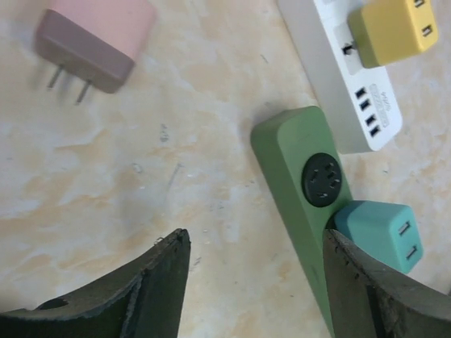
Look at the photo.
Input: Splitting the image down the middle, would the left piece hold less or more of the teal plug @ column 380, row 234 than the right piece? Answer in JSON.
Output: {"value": "less"}
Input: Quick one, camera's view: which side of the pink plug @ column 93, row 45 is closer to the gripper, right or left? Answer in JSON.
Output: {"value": "right"}
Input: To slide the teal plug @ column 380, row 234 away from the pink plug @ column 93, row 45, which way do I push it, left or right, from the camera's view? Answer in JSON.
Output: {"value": "right"}
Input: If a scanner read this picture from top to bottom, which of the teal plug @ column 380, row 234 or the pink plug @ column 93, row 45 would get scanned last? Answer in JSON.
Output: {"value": "the teal plug"}
